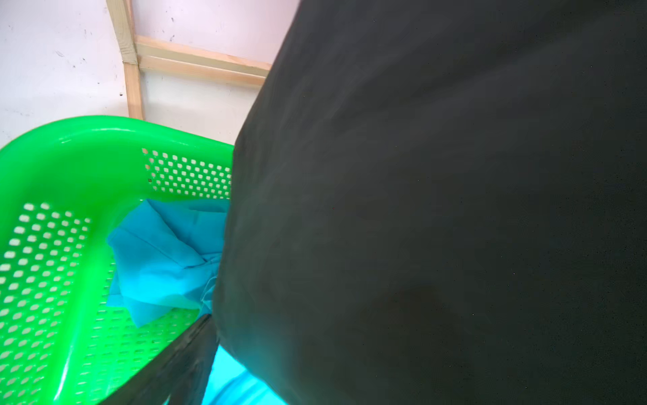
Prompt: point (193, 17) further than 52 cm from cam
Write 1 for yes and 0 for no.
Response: 0

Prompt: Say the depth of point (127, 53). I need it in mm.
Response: 236 mm

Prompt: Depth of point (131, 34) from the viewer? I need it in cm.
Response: 22.3 cm

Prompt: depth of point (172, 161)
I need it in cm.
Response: 20.2 cm

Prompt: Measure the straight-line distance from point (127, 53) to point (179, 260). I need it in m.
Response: 0.213 m

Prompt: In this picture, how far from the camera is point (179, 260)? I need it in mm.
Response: 193 mm

